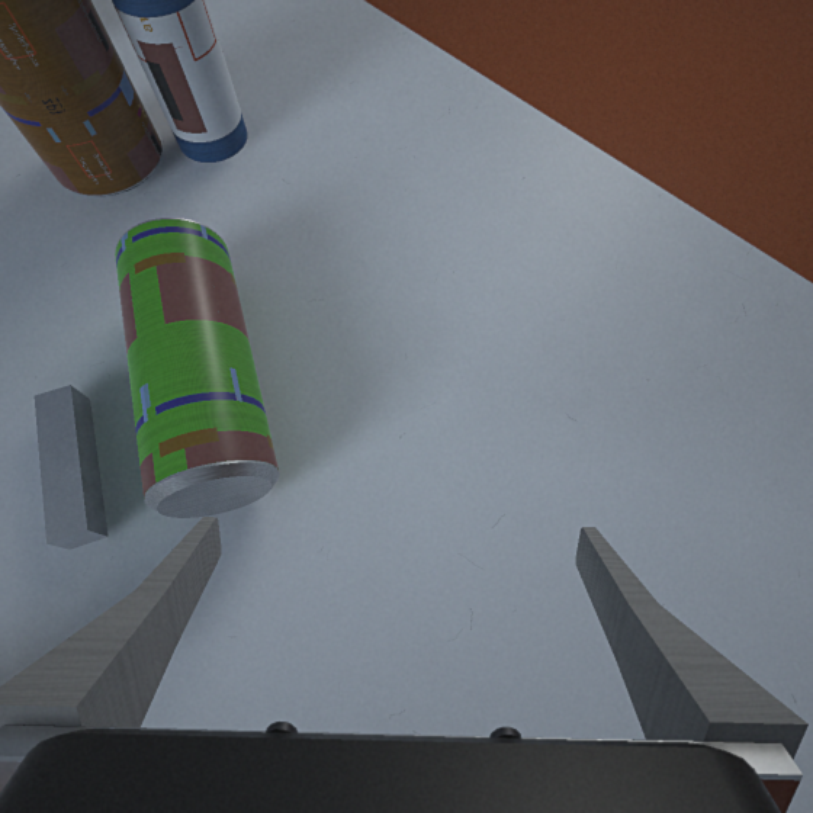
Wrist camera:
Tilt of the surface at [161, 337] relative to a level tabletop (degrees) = 7
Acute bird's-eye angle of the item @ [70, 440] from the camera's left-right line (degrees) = 70
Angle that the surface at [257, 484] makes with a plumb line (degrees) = 0
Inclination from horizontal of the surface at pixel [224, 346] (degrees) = 46
